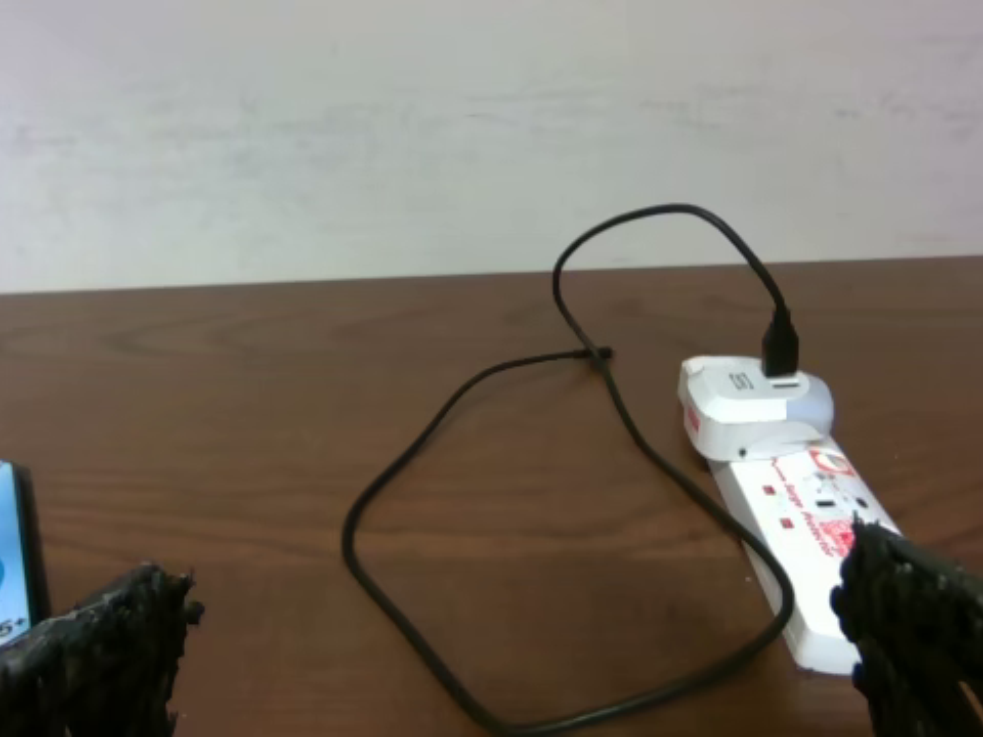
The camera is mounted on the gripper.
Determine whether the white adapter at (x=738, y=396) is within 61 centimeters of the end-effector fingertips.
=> Yes
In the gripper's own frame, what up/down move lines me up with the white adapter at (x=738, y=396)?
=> 7.9 centimeters down
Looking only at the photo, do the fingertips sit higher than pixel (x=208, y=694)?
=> Yes
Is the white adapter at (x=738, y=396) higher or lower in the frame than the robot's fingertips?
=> Higher
